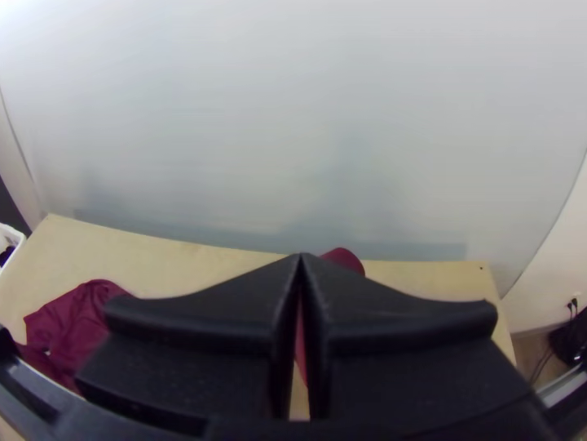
Question: Could you estimate how far pixel (397, 41) is from the camera?
Answer: 0.352 metres

Question: From the camera's point of view, is pixel (121, 278) or pixel (118, 237) farther away?
Answer: Pixel (118, 237)

Question: What distance is pixel (307, 89) from the camera at?
Answer: 0.437 metres

Question: Does pixel (230, 204) or pixel (492, 177) sit farther from the camera?
Answer: Pixel (230, 204)

Question: Estimate the distance from the camera to pixel (81, 158).
Answer: 0.638 metres

